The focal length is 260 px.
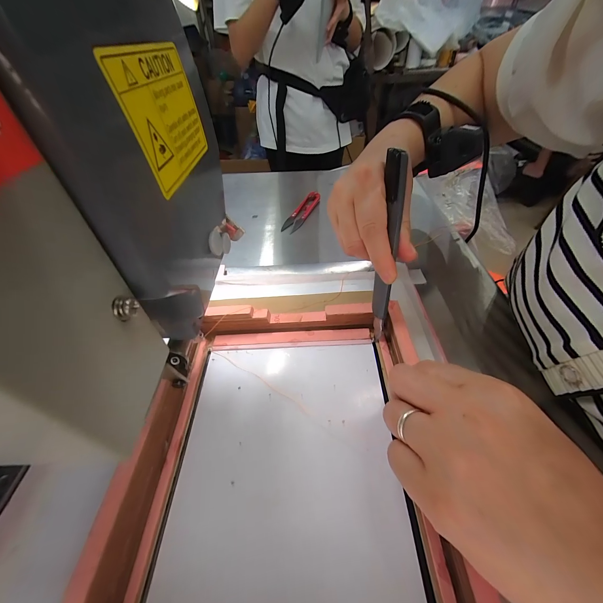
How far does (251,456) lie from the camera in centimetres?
18.1

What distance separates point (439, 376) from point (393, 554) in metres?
0.107

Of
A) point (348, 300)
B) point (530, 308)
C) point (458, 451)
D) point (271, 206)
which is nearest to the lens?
point (458, 451)

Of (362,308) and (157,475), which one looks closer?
(157,475)

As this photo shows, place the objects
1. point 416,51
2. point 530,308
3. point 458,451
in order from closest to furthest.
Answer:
point 458,451, point 530,308, point 416,51

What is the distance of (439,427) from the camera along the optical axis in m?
0.124

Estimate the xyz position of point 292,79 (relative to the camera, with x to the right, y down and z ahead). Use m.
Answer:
(-0.029, -0.719, 0.837)

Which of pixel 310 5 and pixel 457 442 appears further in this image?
pixel 310 5

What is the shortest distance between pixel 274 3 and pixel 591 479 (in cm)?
102.3

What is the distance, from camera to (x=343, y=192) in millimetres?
197

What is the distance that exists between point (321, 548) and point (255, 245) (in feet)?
1.296

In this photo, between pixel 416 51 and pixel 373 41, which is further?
pixel 416 51

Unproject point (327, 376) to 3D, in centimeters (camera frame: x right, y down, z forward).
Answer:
(2.2, 6.3, 21.7)

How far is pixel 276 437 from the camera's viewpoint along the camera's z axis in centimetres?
18.9

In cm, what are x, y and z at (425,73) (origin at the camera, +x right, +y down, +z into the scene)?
(76.0, -140.0, 158.5)

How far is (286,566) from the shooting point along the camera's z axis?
0.477 ft

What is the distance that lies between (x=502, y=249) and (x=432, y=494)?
0.850 m

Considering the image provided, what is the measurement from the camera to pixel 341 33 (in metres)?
0.759

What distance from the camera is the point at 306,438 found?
0.187 meters

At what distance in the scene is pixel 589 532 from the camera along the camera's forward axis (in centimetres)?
9.6

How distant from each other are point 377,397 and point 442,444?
0.268 ft

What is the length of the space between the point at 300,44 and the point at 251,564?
3.612 feet

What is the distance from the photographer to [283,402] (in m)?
0.204
